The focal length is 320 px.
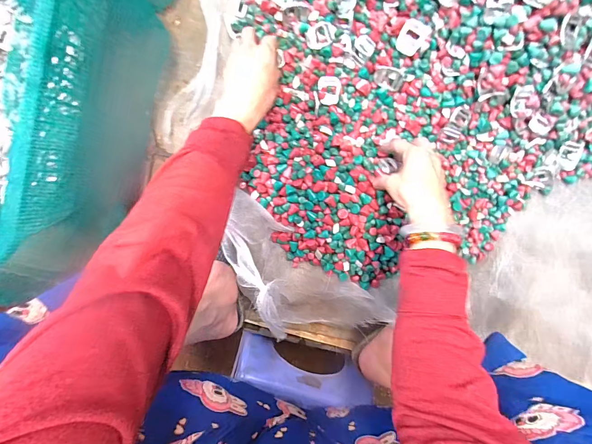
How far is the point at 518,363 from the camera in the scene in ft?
1.158

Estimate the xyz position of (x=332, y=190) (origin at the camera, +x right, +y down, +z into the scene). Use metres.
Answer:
(0.052, -0.045, 0.454)

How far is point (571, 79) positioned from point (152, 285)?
0.538m

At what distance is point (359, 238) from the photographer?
46.9 centimetres

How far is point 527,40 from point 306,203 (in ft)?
1.126

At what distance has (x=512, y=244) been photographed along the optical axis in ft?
1.622

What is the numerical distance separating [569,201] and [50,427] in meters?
0.647

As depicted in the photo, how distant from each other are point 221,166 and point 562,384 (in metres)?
0.401

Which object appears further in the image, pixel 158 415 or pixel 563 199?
pixel 563 199

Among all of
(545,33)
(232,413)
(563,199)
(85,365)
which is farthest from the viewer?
(563,199)

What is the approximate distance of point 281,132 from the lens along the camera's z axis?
18.45 inches

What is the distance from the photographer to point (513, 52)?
1.327 ft

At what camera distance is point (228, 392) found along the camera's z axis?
37.5 cm

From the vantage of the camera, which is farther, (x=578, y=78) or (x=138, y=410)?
(x=578, y=78)

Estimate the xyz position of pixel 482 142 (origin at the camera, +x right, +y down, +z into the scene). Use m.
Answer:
(0.272, -0.116, 0.465)

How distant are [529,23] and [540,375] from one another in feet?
1.316

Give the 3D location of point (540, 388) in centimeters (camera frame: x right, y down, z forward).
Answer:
(24.3, 16.5, 31.7)

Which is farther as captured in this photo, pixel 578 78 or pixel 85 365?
pixel 578 78

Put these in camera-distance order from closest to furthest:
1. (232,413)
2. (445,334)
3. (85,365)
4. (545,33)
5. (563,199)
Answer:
1. (85,365)
2. (445,334)
3. (232,413)
4. (545,33)
5. (563,199)

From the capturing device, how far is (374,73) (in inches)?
17.95

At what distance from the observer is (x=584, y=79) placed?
0.412 meters

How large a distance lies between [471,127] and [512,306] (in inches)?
11.73

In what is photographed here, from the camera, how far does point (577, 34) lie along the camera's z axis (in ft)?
1.279
